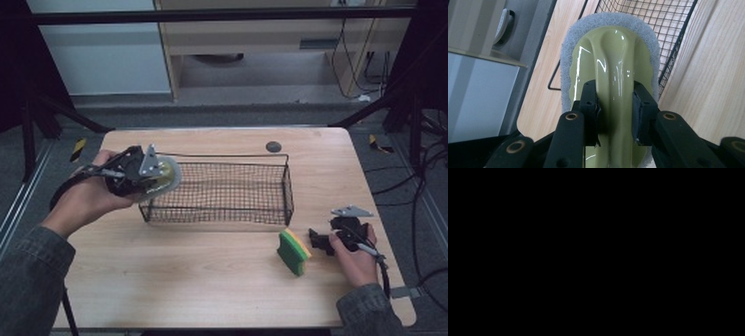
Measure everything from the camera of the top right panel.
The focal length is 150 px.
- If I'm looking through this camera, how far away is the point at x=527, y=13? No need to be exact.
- Roughly 58in.
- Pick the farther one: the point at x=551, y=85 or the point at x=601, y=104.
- The point at x=551, y=85.
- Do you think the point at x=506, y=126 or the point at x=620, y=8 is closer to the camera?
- The point at x=620, y=8.
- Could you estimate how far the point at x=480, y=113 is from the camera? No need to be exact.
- Roughly 49in.
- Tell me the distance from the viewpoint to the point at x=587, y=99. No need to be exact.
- Roughly 3in.
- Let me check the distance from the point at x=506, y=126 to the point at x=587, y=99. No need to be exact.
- Roughly 65in.
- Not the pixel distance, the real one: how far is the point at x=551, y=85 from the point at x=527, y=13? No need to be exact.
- Roughly 55in.
